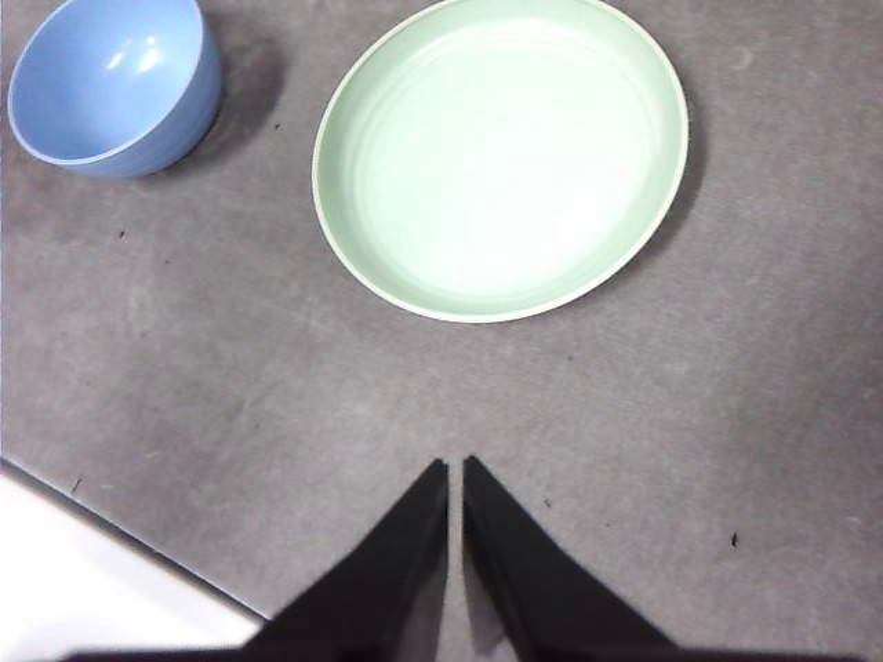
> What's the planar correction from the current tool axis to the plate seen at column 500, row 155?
The in-plane displacement from the gripper axis to the plate seen at column 500, row 155 amounts to 2.7 centimetres to the right and 3.6 centimetres up.
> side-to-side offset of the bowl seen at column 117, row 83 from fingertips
Roughly 23.1 centimetres to the left for the bowl seen at column 117, row 83.
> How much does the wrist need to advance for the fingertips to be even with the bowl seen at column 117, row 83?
Roughly 36.1 centimetres ahead of the tips.
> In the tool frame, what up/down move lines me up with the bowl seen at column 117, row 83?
For the arm to point straight at the bowl seen at column 117, row 83, its up/down shift in the tool frame is 7.4 centimetres up.
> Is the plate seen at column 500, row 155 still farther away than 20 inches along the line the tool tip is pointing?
No.
